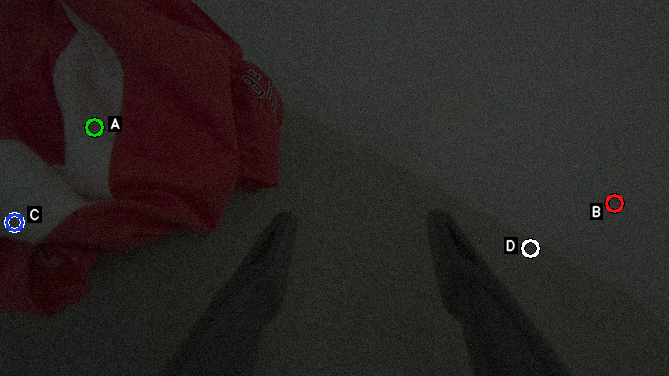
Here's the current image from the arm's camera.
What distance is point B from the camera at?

That's 66.3 cm.

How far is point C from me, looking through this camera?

It's about 11.3 cm away.

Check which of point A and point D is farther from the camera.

Looks like point D.

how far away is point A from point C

Roughly 5.7 cm.

